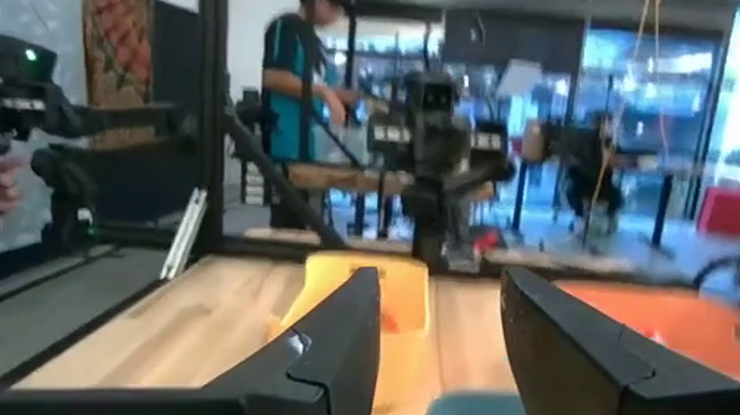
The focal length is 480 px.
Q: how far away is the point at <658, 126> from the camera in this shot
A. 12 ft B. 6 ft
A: A.
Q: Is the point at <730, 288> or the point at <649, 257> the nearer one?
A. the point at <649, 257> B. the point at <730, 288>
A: B.
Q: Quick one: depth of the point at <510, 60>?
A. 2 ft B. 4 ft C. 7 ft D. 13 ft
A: D.
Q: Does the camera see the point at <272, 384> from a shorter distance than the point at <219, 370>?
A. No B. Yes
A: B.
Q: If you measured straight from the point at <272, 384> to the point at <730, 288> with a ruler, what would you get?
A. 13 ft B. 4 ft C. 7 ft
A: A.
